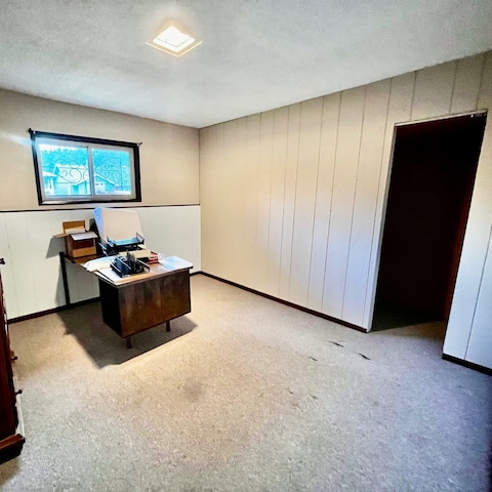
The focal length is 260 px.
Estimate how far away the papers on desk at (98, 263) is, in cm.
246.5
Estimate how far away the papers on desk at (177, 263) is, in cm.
260.7
